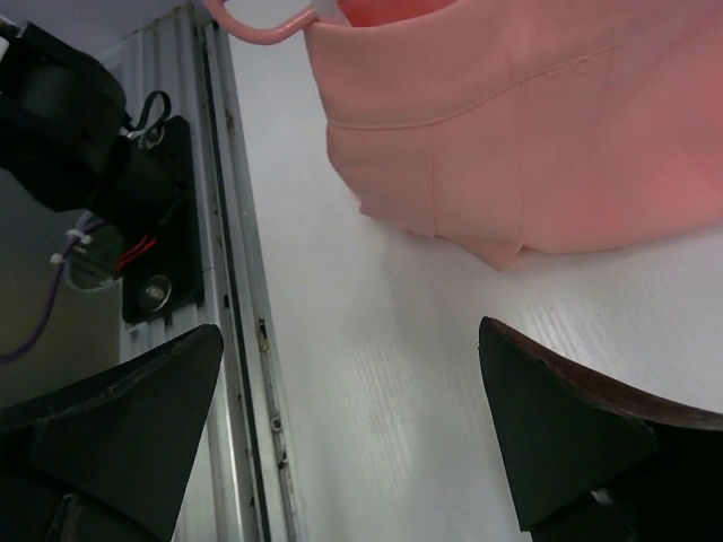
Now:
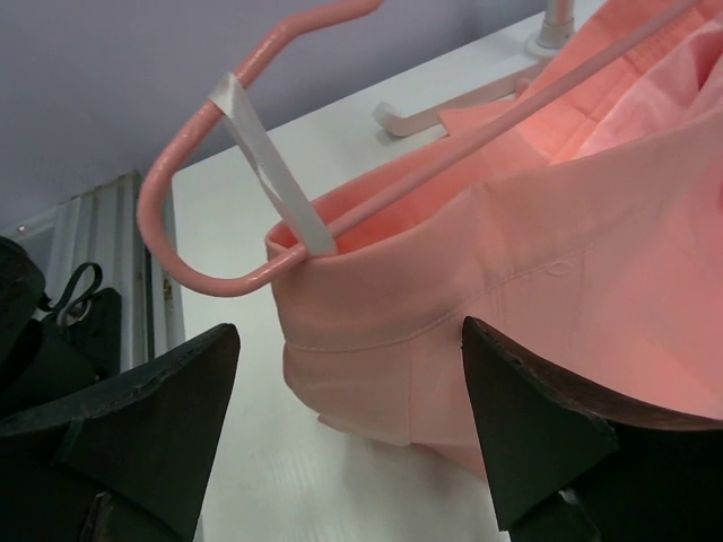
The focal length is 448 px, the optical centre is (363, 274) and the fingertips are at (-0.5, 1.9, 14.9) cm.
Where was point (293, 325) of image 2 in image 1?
[329, 101]
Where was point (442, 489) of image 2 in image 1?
[462, 276]
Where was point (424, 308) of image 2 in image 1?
[447, 95]
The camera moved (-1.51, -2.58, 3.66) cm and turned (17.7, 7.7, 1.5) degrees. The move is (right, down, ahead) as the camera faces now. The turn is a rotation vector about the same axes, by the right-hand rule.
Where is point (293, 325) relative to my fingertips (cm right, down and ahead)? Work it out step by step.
Match in image 1: (329, 101)
Lens distortion: small
Without the rotation = (329, 101) rotated by (-17.7, -7.7, -1.5) degrees = (269, 247)
Shift in y = 247 - 325 = -78 px
Pixels from centre = 247 - 274 = -27 px
Depth = (focal length · move down - pixels from centre · move ahead) / shift = (448 · (-2.58) - (-27) · 3.66) / (-78) = (-1155.84 - (-98.82)) / (-78) = -1057.02 / (-78) = 13.6 cm
Right of the camera = (x - centre x) · depth / focal length = (293 - 363) · 13.6 / 448 = -2.1 cm
Down from the camera = (y - centre y) · depth / focal length = (325 - 274) · 13.6 / 448 = 1.5 cm
Offset = (right, down, depth) - fingertips = (-2.1, 1.5, 13.6) - (-0.5, 1.9, 14.9) = (-1.6, -0.4, -1.3) cm
Between the fingers? maybe
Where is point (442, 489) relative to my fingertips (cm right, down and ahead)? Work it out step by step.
Match in image 1: (462, 276)
Lens distortion: small
Without the rotation = (462, 276) rotated by (-17.7, -7.7, -1.5) degrees = (405, 416)
Shift in y = 416 - 489 = -73 px
Pixels from centre = 416 - 274 = 142 px
Depth = (focal length · move down - pixels from centre · move ahead) / shift = (448 · (-2.58) - 142 · 3.66) / (-73) = (-1155.84 - 519.72) / (-73) = -1675.56 / (-73) = 23.0 cm
Right of the camera ≈ 4.1 cm
Down from the camera ≈ 11.2 cm
Offset = (right, down, depth) - fingertips = (4.1, 11.2, 23.0) - (-0.5, 1.9, 14.9) = (4.6, 9.3, 8.1) cm
Between the fingers? no
